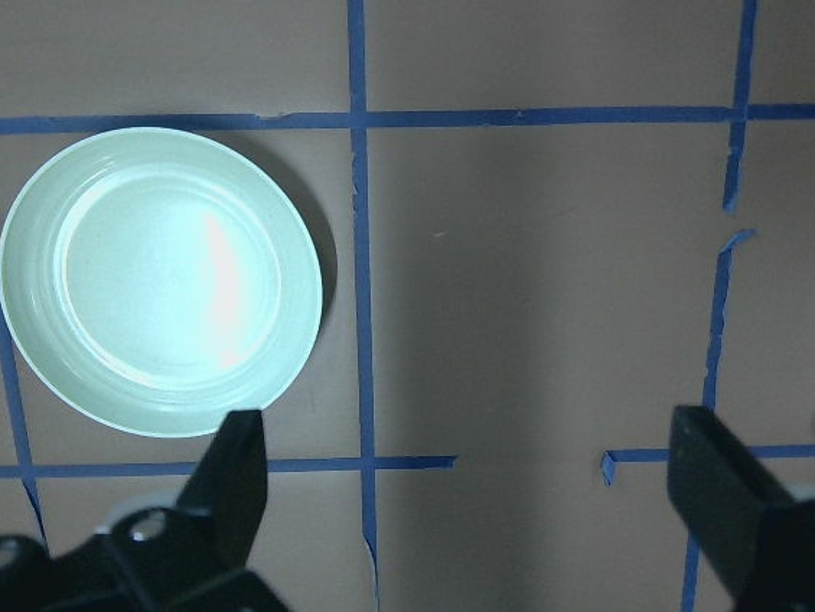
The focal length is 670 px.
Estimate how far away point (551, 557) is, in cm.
50.1
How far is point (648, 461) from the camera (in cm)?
48.4
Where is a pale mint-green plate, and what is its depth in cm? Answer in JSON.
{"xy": [160, 280], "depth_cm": 43.9}
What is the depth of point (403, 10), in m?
0.409
